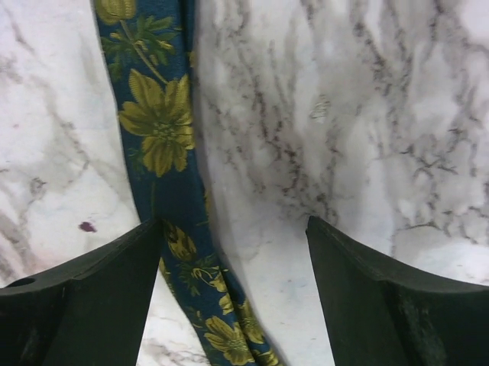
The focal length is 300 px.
Q1. what's the side-to-side gap from the fingers to the fabric near (147,36)
Reply in plain English.
A1. Measured left/right from the fingertips, the fabric near (147,36) sits 3.1 cm left.

Q2. How far does the arm still need to advance before the fingertips are even with the fabric near (147,36)? Reply in plain English.
A2. Depth-wise, along the approach, the fabric near (147,36) lies in front of the fingers by 3.3 cm.

